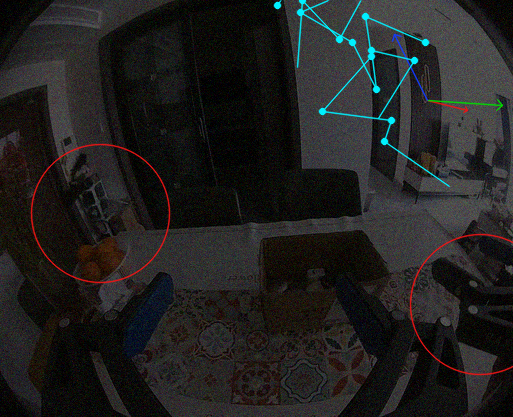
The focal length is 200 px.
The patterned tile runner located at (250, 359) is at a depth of 0.332m.
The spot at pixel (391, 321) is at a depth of 0.061m.
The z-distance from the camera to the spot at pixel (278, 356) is 0.332m.
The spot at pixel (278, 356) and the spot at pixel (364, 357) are 0.187m apart.
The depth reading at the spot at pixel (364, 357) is 0.285m.
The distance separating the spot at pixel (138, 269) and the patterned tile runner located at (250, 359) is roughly 0.485m.
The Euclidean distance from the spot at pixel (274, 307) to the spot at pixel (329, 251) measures 0.197m.
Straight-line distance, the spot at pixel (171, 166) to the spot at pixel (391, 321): 1.836m.
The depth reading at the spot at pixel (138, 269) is 0.588m.
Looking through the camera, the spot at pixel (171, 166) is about 1.629m away.
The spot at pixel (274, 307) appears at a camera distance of 0.317m.
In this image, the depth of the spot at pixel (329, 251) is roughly 0.433m.
